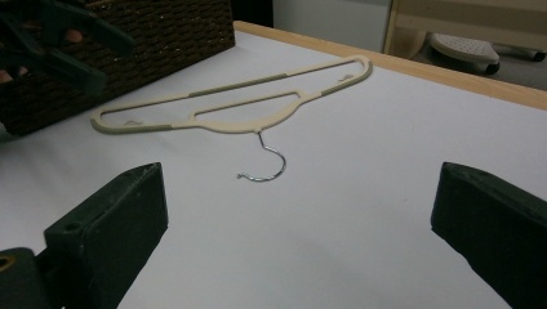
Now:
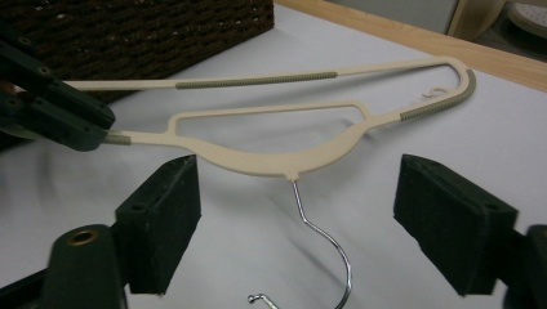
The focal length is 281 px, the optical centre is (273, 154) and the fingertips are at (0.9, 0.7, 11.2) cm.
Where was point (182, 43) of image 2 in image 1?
[171, 54]
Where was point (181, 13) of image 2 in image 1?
[170, 34]
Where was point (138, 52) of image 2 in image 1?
[141, 59]
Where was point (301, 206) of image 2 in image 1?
[263, 142]
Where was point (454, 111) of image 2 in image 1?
[357, 85]
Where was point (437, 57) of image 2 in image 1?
[350, 56]
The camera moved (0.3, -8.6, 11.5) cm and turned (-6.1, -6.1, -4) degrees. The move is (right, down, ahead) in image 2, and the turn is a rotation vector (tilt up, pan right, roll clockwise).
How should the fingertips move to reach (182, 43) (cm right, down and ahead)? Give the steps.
Same point in image 1: (171, 54)
Lens distortion: small
With the camera's turn undone = (171, 54) rotated by (6.1, 6.1, 4) degrees = (208, 17)
Parallax in x = 208 − 182 = 26 px
Pixels from centre = 208 − 273 = -65 px
Depth = (focal length × move right − pixels from centre × move ahead) ÷ parallax = (281 × 0.3 − (-65) × 11.5) ÷ 26 = (84.3 − (-747.5)) ÷ 26 = 831.8 ÷ 26 = 32.0 cm
Right of the camera ≈ -10.4 cm
Down from the camera ≈ -12.8 cm
Offset = (right, down, depth) − fingertips = (-10.4, -12.8, 32.0) − (0.9, 0.7, 11.2) = (-11.3, -13.5, 20.8) cm
Between the fingers? no
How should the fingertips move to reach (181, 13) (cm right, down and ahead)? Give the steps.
Same point in image 1: (170, 34)
Lens distortion: small
With the camera's turn undone = (170, 34) rotated by (6.1, 6.1, 4) degrees = (208, -5)
Parallax in x = 208 − 181 = 27 px
Pixels from centre = 208 − 273 = -65 px
Depth = (focal length × move right − pixels from centre × move ahead) ÷ parallax = (281 × 0.3 − (-65) × 11.5) ÷ 27 = (84.3 − (-747.5)) ÷ 27 = 831.8 ÷ 27 = 30.8 cm
Right of the camera = (x − centre x) × depth ÷ focal length = (181 − 273) × 30.8 ÷ 281 = -10.1 cm
Down from the camera = (y − centre y) × depth ÷ focal length = (13 − 154) × 30.8 ÷ 281 = -15.5 cm
Offset = (right, down, depth) − fingertips = (-10.1, -15.5, 30.8) − (0.9, 0.7, 11.2) = (-11.0, -16.2, 19.6) cm
Between the fingers? no
